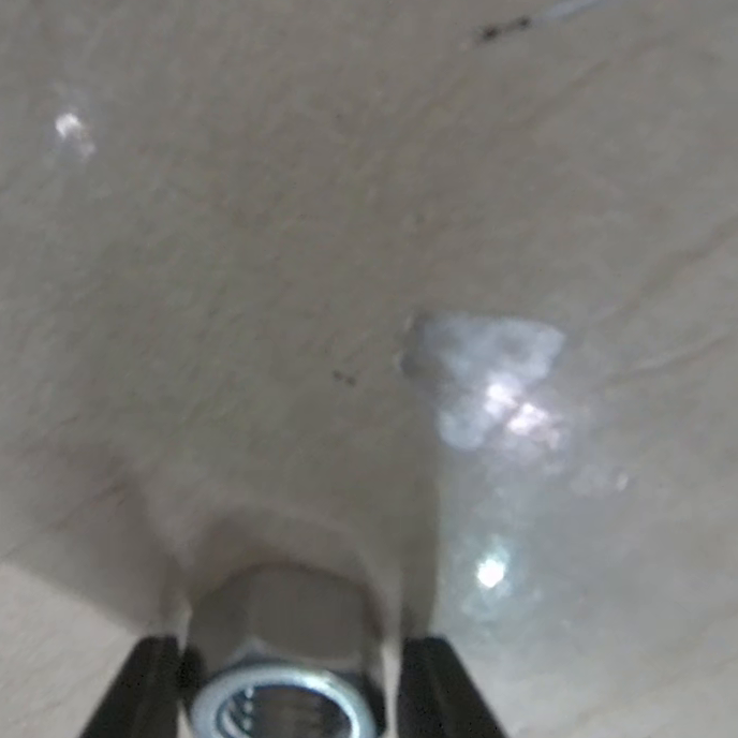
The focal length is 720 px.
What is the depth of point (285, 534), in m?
0.09
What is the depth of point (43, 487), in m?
0.09
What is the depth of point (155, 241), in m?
0.07
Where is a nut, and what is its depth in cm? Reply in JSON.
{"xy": [283, 635], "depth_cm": 8.2}
